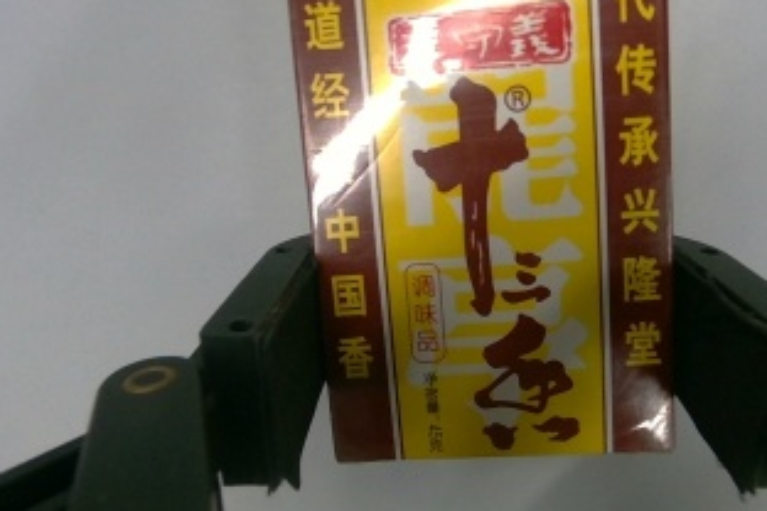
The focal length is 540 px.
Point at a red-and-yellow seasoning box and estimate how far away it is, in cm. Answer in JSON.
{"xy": [480, 50], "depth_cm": 7.2}
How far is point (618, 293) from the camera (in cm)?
7.6
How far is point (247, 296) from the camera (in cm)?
7.1
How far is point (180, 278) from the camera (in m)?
0.116
